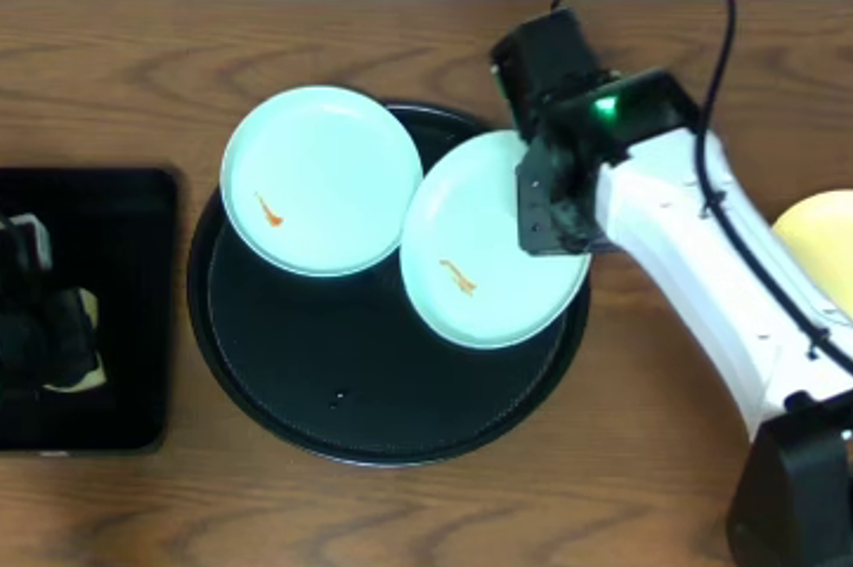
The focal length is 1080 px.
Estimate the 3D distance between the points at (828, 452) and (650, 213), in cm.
16.1
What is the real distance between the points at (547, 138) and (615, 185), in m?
0.055
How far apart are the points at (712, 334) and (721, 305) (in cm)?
2.4
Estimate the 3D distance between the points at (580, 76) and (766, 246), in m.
0.187
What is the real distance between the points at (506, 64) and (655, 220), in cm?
18.5
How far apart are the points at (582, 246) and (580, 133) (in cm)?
19.7
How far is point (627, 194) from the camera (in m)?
0.576
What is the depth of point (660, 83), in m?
0.608
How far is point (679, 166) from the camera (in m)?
0.572
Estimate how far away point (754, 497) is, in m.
0.515
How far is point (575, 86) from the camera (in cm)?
66.4
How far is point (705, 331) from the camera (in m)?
0.558
